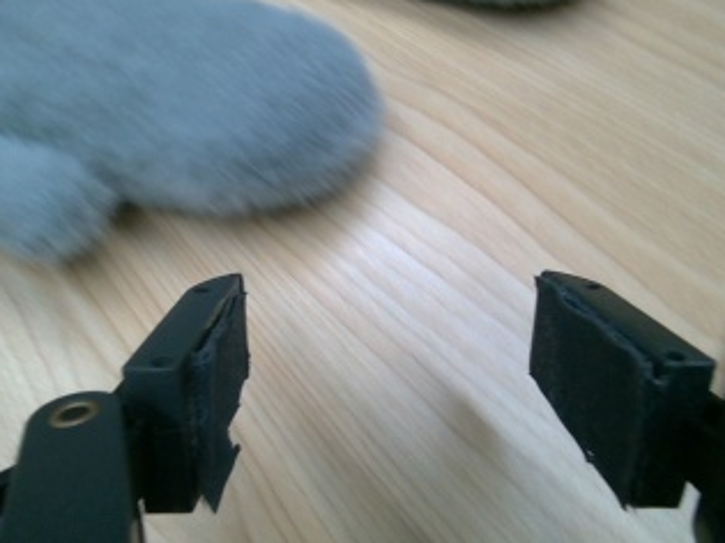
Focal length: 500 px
How far is the spot at pixel <696, 210> from me, looking through this camera?
16cm

How far back from the lens is the spot at pixel <72, 424>?
6cm

How far is the spot at pixel <14, 28> from me, looking through this camera?
15cm

Could you estimate how far the spot at pixel <546, 316> is from the camera?
9cm

I want to know how far the spot at pixel <252, 424> is from the camera.
12cm

How far does the camera sit from the spot at pixel <707, 325>?
14cm

